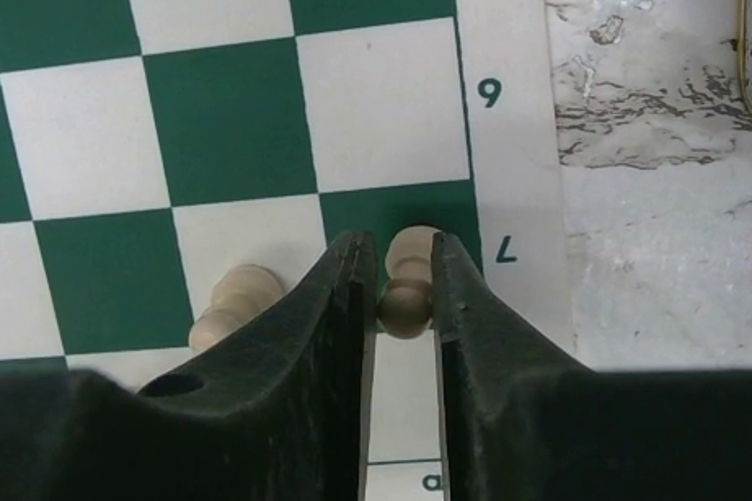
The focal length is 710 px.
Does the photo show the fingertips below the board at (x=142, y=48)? Yes.
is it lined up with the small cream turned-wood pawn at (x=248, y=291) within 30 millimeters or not no
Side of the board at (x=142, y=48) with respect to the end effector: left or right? I'm going with left.
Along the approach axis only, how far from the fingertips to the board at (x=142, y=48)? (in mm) Around 43 millimeters forward.
